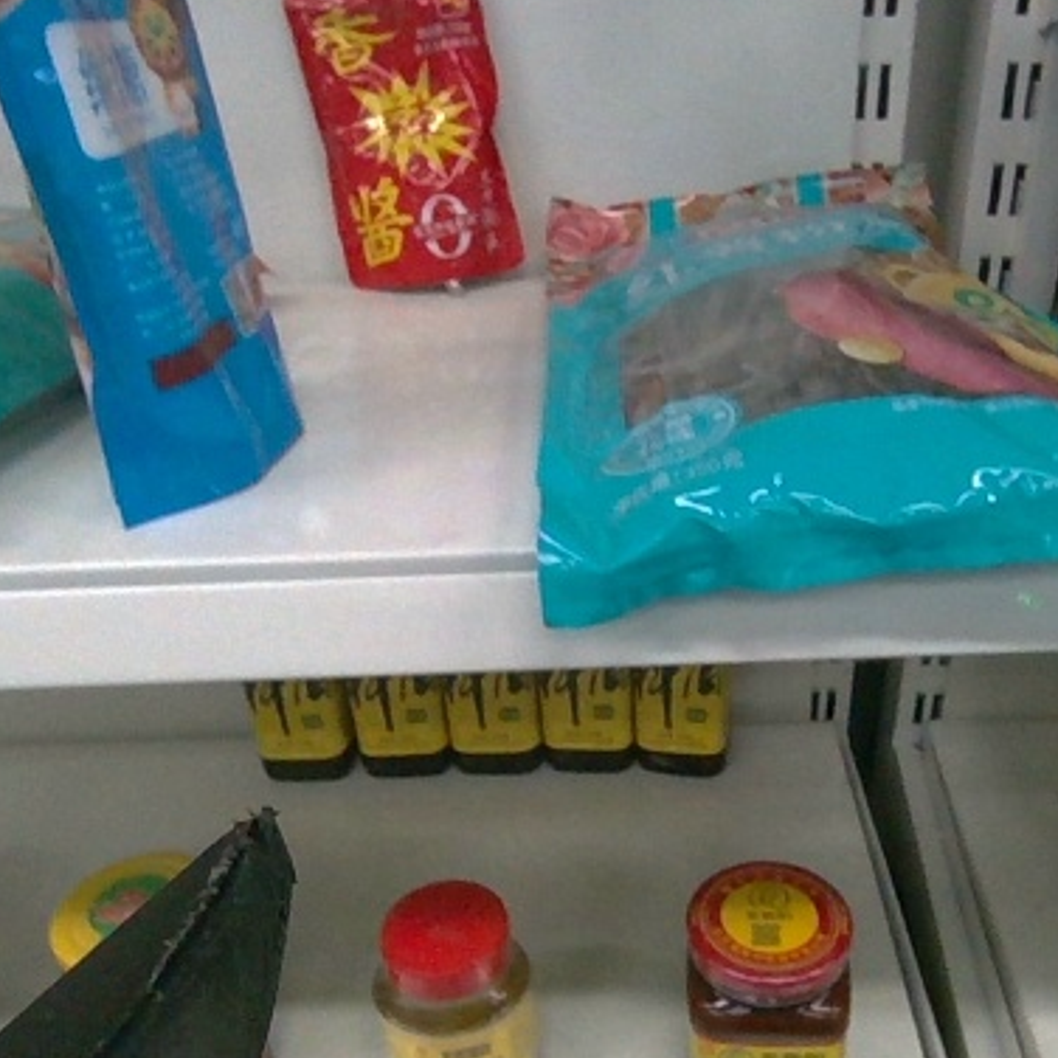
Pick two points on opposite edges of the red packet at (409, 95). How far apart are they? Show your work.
Physical span: about 9.0 cm
Endpoints: (317, 118), (492, 76)
Span in pixels = sqrt((492 - 317)^2 + (118 - 76)^2) = 180 px
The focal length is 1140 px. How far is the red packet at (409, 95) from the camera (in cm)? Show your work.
Depth = focal length * physical span / span in pixels = 1140 * 9.0 / 180 = 57.0 cm
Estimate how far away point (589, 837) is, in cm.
68.0
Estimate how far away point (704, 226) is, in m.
0.551
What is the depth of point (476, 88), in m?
0.560
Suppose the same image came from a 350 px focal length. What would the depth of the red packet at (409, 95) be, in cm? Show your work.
Depth = focal length * physical span / span in pixels = 350 * 9.0 / 180 = 17.5 cm
